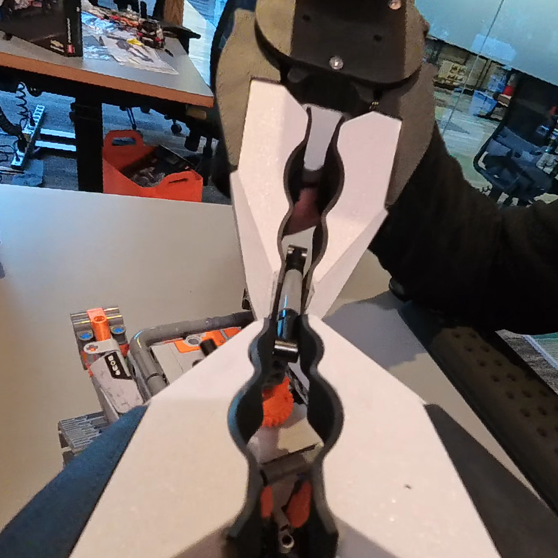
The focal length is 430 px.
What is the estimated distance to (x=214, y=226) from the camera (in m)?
0.567

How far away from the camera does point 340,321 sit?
0.453m

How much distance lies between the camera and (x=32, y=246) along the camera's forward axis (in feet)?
1.443

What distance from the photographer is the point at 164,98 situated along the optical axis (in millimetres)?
1508

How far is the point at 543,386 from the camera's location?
405 mm

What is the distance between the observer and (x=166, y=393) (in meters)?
0.095

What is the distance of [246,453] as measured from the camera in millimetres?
83

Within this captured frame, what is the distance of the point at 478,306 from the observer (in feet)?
1.485
